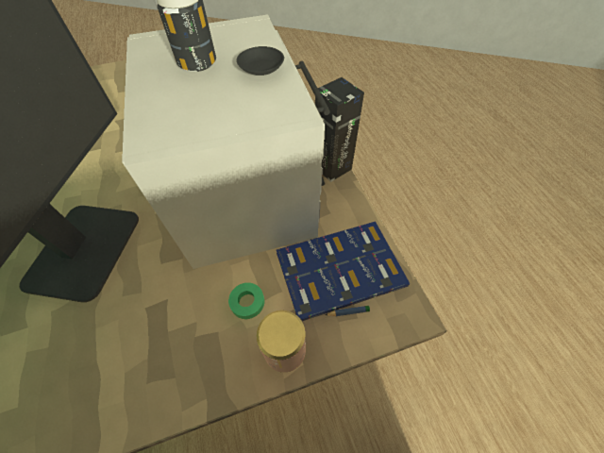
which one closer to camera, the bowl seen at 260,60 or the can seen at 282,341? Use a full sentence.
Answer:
Of the bowl seen at 260,60 and the can seen at 282,341, the camera is closer to the can.
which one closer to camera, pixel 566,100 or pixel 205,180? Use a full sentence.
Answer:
Of pixel 566,100 and pixel 205,180, the camera is closer to pixel 205,180.
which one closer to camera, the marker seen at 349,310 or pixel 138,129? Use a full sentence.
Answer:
Of the marker seen at 349,310 and pixel 138,129, the camera is closer to pixel 138,129.
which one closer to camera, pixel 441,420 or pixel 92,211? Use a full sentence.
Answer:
Of pixel 441,420 and pixel 92,211, the camera is closer to pixel 92,211.
